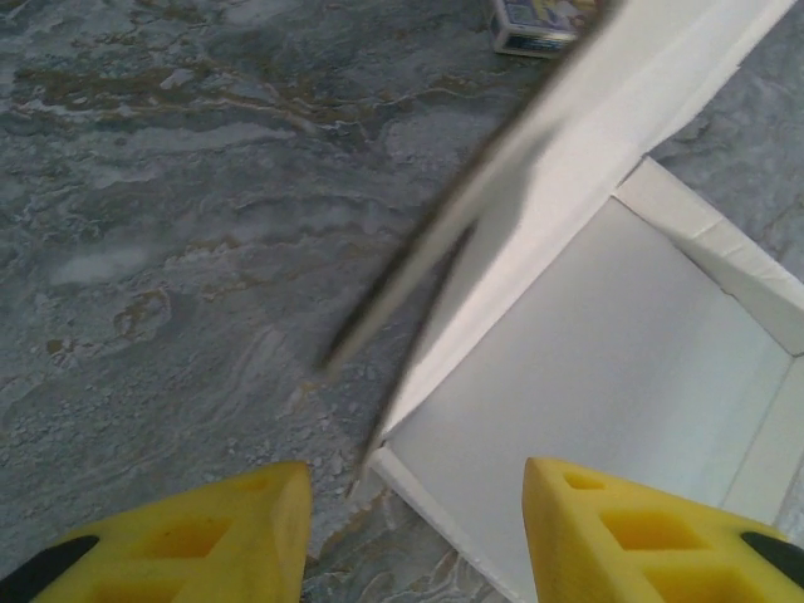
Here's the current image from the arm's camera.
what's the forward distance to the plain white thin-cardboard paper box located at [612, 332] from the fingertips along the tool axis 15 cm.
Sideways, where's the plain white thin-cardboard paper box located at [612, 332] compared to the fingertips? 10 cm to the right.
